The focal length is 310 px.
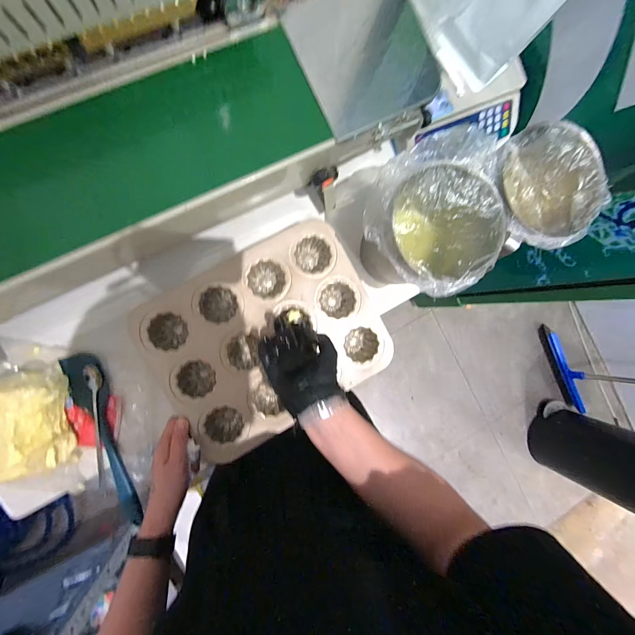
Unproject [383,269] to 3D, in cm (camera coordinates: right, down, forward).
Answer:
(9.9, -7.2, 46.6)

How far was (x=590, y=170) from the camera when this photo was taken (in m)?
0.392

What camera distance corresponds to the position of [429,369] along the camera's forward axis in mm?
1370

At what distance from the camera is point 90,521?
117.9 centimetres

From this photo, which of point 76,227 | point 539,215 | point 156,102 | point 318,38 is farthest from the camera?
point 76,227

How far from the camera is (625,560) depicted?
1.363 metres

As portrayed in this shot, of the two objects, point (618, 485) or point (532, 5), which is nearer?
point (532, 5)

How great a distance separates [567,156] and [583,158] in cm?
1.9

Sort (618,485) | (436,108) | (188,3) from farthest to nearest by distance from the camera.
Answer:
1. (618,485)
2. (436,108)
3. (188,3)

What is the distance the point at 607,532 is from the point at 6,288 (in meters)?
2.137

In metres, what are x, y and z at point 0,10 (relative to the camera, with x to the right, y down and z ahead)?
(-0.235, -0.228, 0.228)

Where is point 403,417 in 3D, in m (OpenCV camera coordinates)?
(0.367, 0.429, 1.321)

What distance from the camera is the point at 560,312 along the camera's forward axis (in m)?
1.439

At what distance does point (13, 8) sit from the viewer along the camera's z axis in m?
0.231

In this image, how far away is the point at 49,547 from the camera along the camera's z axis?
1135 mm

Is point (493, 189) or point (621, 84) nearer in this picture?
point (493, 189)

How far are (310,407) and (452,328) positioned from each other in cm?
118.9

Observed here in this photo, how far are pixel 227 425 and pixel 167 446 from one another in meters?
0.099

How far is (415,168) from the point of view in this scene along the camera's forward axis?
13.93 inches

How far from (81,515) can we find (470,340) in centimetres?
172.6

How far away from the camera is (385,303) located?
51.6 cm

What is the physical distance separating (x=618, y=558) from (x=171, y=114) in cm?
233.6

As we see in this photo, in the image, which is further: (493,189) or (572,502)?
(572,502)
